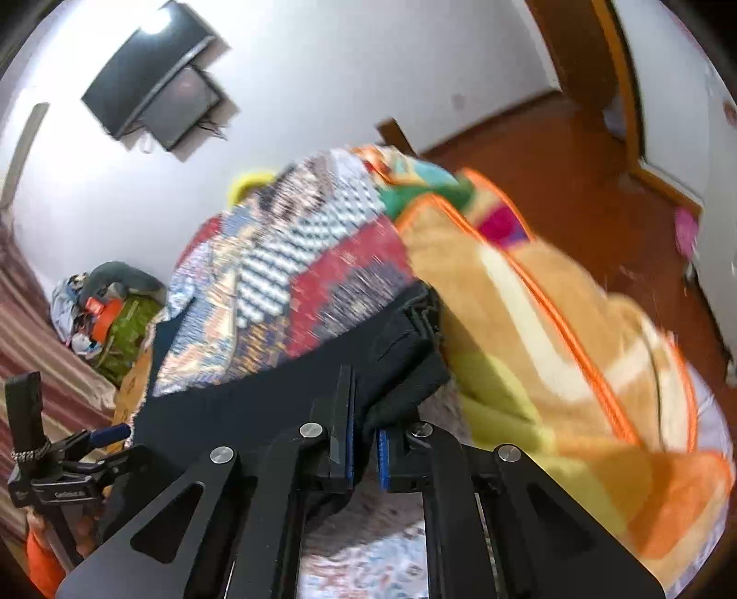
### Camera distance of the spot at pixel (120,349)?
A) 127.0 centimetres B) 62.8 centimetres C) 519.8 centimetres D) 256.9 centimetres
A

### the depth at the spot at pixel (267,165)?
A) 78.5 centimetres B) 406.7 centimetres C) 235.1 centimetres D) 135.9 centimetres
D

### From the viewpoint of this shot, is the spot at pixel (353,61) under 60 centimetres away?
A) No B) Yes
A

### What's the range from the camera to the spot at pixel (442,137)?
A) 149.1 centimetres B) 54.0 centimetres C) 89.7 centimetres D) 247.9 centimetres
A

### distance camera the spot at pixel (252,200)
A) 34.0 centimetres B) 15.6 centimetres C) 7.2 centimetres D) 73.7 centimetres
D

### Based on this photo, what's the distance between the spot at pixel (267,165) and the spot at pixel (504,434)?
A) 289.7 centimetres B) 966.7 centimetres C) 529.2 centimetres D) 158.6 centimetres
D

### What distance separates the spot at pixel (120,349) from the spot at pixel (252,200)?
A) 139.6 centimetres B) 507.5 centimetres C) 214.6 centimetres D) 330.0 centimetres
A

### What's the length of the vector from the spot at pixel (353,61) to the spot at pixel (442,137)?
A) 27.6 centimetres B) 72.3 centimetres C) 44.6 centimetres D) 17.0 centimetres
B

